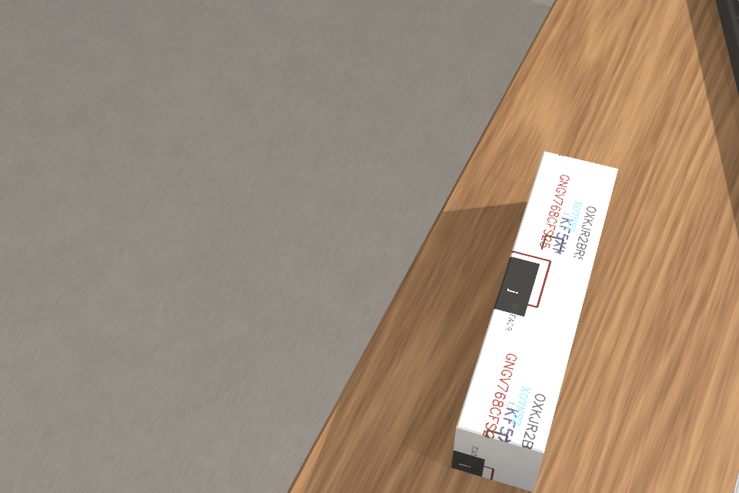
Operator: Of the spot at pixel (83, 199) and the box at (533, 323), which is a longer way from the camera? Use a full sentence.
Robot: Of the two, the spot at pixel (83, 199) and the box at (533, 323), the farther is the spot at pixel (83, 199).
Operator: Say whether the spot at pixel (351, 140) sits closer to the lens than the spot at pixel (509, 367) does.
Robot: No.
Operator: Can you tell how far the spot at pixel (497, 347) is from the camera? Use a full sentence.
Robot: The distance between the camera and the spot at pixel (497, 347) comes out to 527 mm.
